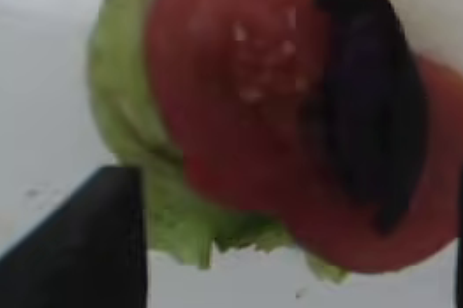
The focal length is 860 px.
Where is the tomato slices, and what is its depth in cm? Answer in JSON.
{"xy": [235, 60], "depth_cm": 17.7}
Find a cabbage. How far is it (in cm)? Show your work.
Pixel: (367, 95)
Edge pixels: (316, 96), (426, 96)
Size in pixels = 426 - 316 = 110 px
Physical size ~ 2.3 cm
Depth = focal length * physical size / size in pixels = 860 * 2.3 / 110 = 18.0 cm
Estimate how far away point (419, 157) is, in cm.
17.8
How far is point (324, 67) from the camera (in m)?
0.178
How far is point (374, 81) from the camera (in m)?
0.170
